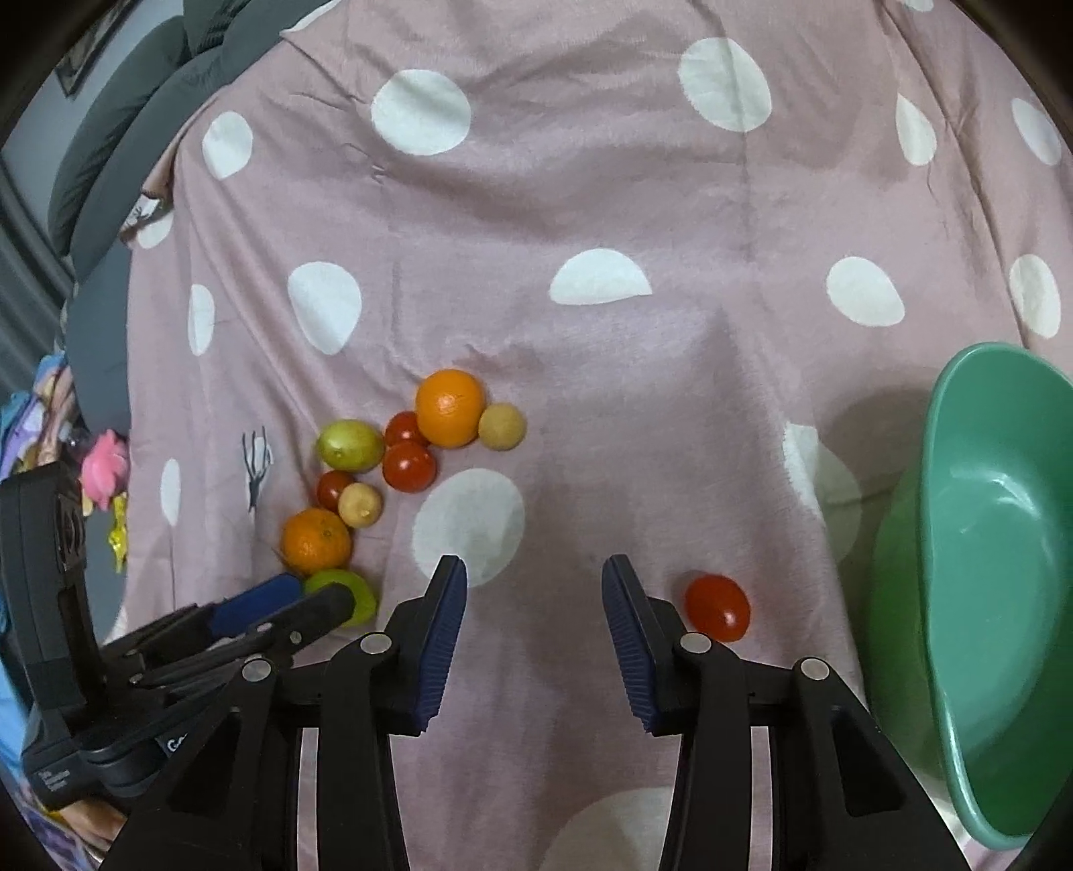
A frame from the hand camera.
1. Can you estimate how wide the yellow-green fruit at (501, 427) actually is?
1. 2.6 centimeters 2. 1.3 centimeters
1.
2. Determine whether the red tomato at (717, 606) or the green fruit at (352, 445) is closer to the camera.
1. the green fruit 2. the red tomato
2.
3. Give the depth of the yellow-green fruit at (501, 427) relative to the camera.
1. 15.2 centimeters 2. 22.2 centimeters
2.
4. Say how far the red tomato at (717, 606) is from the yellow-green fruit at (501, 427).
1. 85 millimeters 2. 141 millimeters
2.
